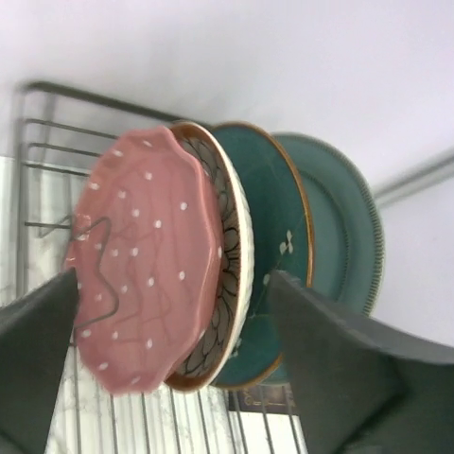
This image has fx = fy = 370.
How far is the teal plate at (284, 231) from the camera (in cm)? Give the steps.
Physical span ≈ 17.1 cm
Edges: (263, 130), (263, 378)
Apparent span = 378 - 130 = 248 px
Depth = focal length · physical span / apparent span = 370 · 17.1 / 248 = 25.5 cm
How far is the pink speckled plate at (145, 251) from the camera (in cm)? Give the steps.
Physical span ≈ 18.8 cm
Edges: (123, 393), (163, 127)
Apparent span = √((163 - 123)² + (393 - 127)²) = 269 px
Depth = focal length · physical span / apparent span = 370 · 18.8 / 269 = 25.9 cm
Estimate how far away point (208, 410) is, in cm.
38.3
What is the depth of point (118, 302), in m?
0.281
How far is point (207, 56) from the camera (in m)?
0.293
